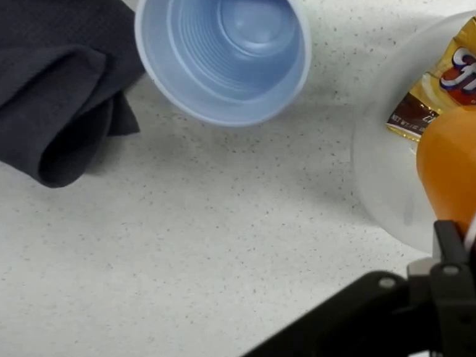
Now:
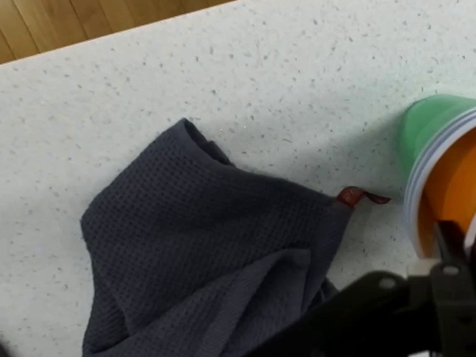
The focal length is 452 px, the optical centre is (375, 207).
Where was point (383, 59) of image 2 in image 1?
out of view
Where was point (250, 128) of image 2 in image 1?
out of view
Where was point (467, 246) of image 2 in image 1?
on the gripper
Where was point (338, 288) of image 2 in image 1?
[134, 113]
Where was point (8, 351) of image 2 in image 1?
out of view
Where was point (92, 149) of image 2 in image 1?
out of view
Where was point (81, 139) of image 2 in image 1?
out of view
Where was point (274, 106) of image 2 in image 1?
out of view
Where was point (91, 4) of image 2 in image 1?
out of view
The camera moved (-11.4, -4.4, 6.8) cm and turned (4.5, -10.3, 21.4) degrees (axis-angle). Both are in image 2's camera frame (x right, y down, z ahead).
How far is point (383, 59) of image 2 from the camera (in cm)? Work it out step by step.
In image 1: out of view, so can't triangulate
Depth ≈ 29.0 cm
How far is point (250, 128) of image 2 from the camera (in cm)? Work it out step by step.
In image 1: out of view, so can't triangulate
Depth ≈ 30.1 cm
